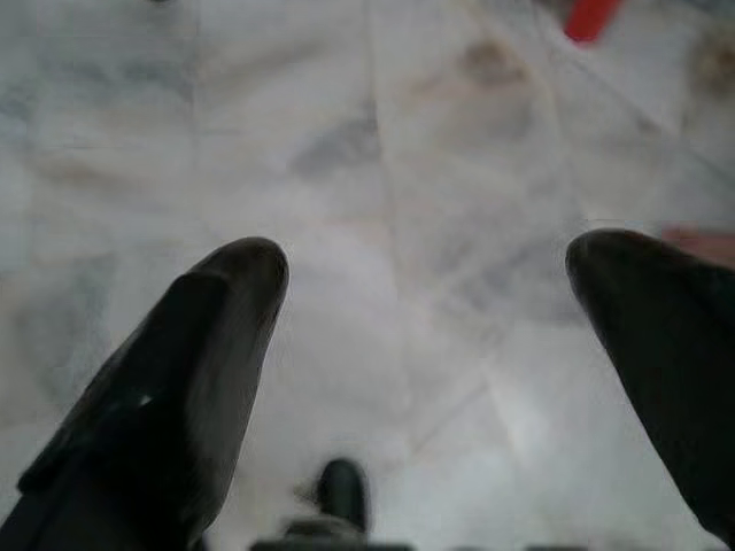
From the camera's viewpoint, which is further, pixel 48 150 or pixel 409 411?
pixel 48 150

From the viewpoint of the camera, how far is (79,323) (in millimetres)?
768

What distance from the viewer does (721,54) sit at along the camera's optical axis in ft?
2.858

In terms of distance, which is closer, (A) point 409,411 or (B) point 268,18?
(A) point 409,411

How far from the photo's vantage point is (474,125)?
83.0 cm

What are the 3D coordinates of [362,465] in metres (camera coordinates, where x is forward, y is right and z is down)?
(0.667, -0.006, 0.286)

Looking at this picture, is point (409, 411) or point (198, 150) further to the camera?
point (198, 150)

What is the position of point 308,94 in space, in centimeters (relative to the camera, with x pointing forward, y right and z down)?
(84.4, -10.7, -31.7)

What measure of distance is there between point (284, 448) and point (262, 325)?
0.645 metres

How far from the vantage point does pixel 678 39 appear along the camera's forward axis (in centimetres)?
87.8

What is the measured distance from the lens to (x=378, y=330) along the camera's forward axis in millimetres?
718

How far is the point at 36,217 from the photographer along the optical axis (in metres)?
0.815

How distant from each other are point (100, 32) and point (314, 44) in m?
0.409

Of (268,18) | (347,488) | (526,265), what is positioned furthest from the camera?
(268,18)

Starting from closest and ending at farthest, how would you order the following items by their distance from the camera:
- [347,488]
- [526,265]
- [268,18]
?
[347,488]
[526,265]
[268,18]

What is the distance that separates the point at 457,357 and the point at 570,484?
241 mm

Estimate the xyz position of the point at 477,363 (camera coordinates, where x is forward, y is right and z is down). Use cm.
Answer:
(70.4, 16.8, 14.5)

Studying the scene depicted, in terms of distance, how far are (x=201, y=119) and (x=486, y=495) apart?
30.76 inches

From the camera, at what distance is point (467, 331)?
0.717 meters

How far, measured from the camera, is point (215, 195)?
813 millimetres

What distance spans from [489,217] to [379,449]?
0.411 metres

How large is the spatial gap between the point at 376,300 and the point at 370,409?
166mm

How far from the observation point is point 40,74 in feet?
2.825
